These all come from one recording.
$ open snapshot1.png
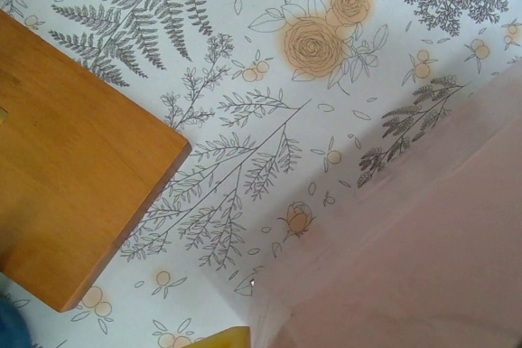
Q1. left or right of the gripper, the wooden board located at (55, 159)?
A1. left

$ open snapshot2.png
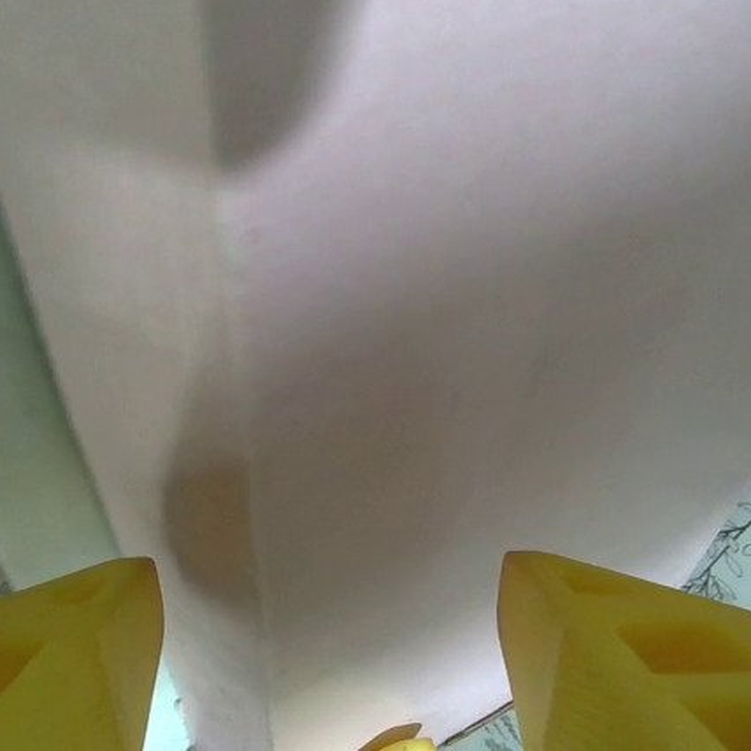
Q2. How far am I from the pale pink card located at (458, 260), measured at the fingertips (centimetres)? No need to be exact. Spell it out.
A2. five centimetres

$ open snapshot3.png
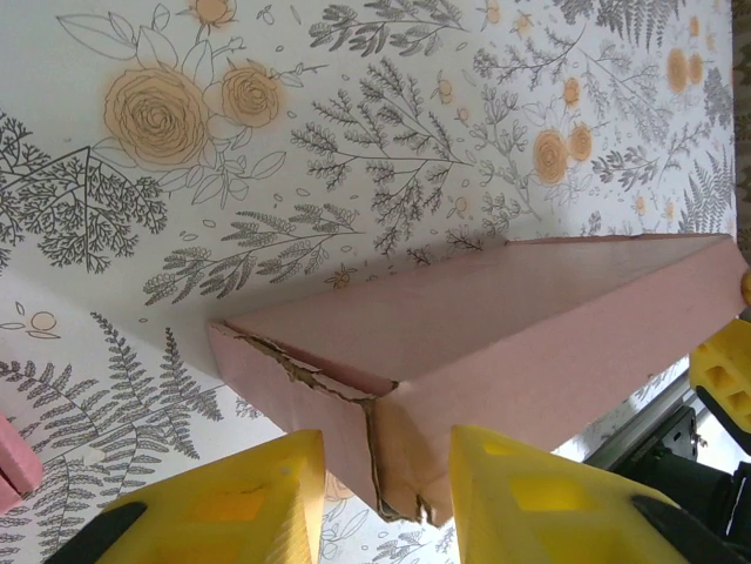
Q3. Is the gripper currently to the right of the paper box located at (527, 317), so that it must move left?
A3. no

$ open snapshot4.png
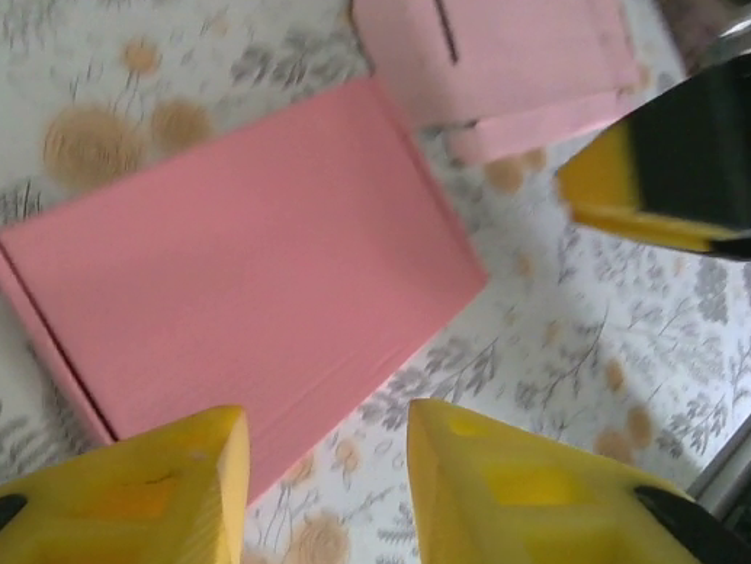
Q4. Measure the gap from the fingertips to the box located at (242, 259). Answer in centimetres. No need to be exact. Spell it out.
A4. fourteen centimetres

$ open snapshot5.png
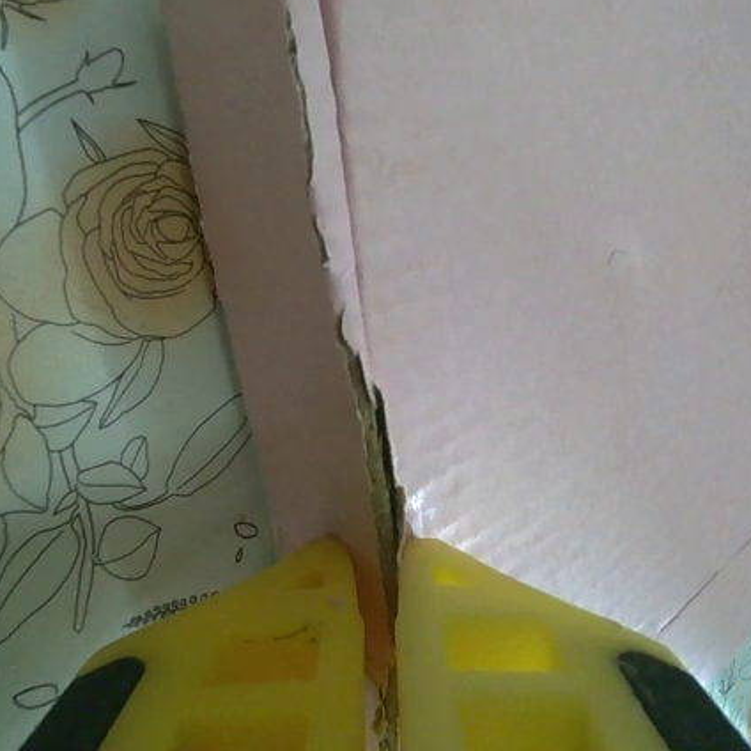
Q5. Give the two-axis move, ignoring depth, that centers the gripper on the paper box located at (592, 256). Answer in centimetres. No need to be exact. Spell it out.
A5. right: four centimetres, then up: three centimetres

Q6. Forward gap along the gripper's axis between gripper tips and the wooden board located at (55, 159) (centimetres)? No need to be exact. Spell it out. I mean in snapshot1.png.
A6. twelve centimetres

